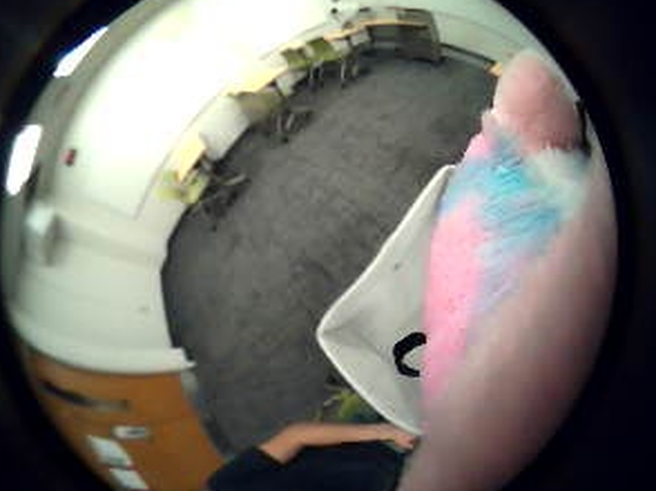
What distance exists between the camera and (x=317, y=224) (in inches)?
57.00

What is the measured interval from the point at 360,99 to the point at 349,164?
3.479 feet

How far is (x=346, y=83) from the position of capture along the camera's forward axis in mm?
1866

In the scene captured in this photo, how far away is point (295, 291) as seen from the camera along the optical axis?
1358 mm

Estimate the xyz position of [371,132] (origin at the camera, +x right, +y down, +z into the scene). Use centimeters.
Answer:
(47.7, -107.2, 149.6)

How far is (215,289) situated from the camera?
1.670 metres

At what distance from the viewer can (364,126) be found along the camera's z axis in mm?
1549

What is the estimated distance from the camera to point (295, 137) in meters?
1.863

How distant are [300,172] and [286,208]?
1.369ft

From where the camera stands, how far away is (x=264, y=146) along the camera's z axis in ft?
6.719

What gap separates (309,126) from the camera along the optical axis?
184.2 centimetres

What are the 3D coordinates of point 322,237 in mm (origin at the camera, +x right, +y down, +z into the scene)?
(-42, -63, 1399)

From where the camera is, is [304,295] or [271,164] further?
[271,164]

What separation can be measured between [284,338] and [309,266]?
0.616 meters

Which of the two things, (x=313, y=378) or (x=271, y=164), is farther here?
(x=271, y=164)

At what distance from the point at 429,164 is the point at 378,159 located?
43.2cm

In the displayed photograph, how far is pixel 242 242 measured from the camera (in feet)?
5.593

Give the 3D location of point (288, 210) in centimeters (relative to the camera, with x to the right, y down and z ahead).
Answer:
(-36.1, -32.9, 158.8)

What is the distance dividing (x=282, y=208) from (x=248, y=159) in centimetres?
117.7

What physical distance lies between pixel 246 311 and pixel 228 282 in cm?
40.6

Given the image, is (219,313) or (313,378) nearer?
(313,378)
